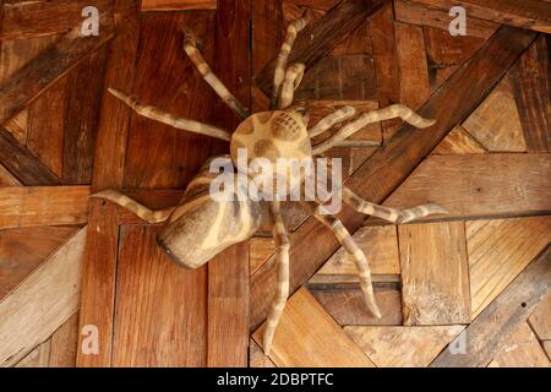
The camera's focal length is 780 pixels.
**Tell me how far into the scene the point at [121, 141] sits, measured from the camera. Use cm. Roughly is fine.**
129cm

**Is the camera more than 200cm away from the wooden spider sculpture? Return a boolean.**
False

**what is distance of the point at [72, 239] to the camera
Use cm. Roughly is fine.**
126cm

**Depth reading at the point at [492, 189]? Use cm. Roughly is fine.**
128cm

**Range to the point at [178, 77]? Use cm. Roughly is fine.**
132cm

**The point at [492, 189] from the wooden spider sculpture at pixel [268, 142], distance? Use cm. Roughly is fine.**
41cm

**What is the true 3D distance from the point at [72, 239] to the point at [178, 77]? Use cm. Roughly is fine.**
32cm

